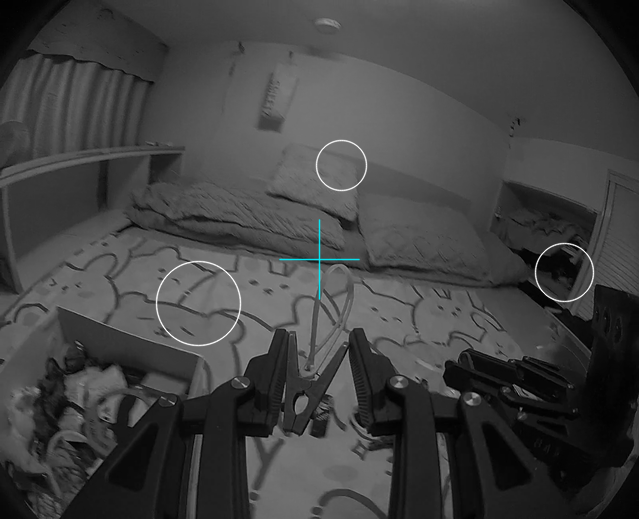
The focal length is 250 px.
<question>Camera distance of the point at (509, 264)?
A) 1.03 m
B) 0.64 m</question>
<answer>A</answer>
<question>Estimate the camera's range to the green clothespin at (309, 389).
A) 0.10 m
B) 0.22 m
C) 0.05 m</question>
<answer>A</answer>
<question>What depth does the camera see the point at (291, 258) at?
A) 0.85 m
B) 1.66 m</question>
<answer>A</answer>
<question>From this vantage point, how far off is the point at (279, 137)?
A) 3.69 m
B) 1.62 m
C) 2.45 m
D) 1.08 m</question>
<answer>D</answer>
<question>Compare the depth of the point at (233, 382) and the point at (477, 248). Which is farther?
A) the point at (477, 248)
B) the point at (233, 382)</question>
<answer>A</answer>
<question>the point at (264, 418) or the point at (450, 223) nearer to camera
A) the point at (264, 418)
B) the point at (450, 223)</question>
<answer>A</answer>
